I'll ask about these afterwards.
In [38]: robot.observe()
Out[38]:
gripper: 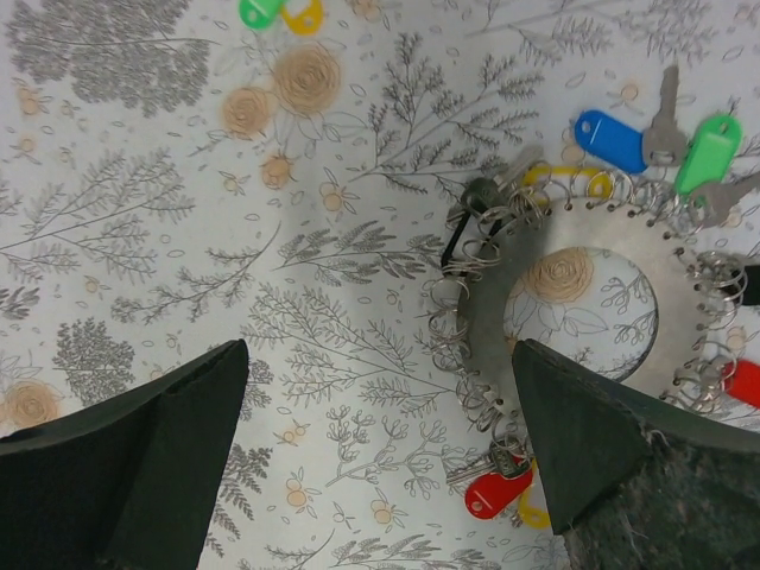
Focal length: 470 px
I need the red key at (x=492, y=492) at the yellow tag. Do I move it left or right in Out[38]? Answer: Left.
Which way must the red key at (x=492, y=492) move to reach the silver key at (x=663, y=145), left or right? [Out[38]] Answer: Right.
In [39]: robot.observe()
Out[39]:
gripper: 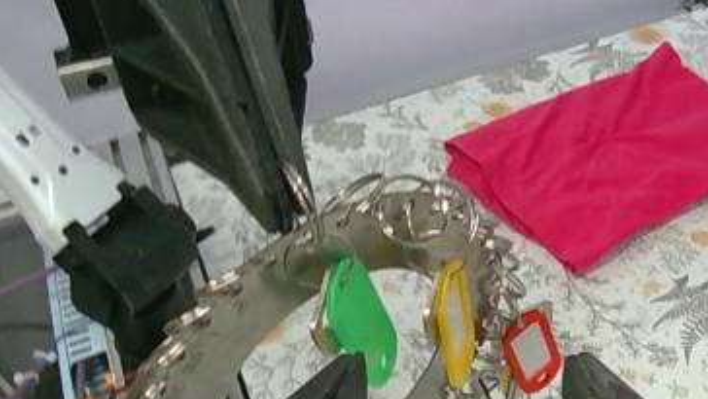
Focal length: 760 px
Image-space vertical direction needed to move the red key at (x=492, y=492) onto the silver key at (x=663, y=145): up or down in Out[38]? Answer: Up.
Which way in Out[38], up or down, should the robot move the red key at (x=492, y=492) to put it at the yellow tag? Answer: Up.
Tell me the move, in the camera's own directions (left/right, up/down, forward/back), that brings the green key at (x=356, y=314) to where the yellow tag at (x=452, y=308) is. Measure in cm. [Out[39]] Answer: 2.6cm right, 0.1cm up and 2.4cm forward.
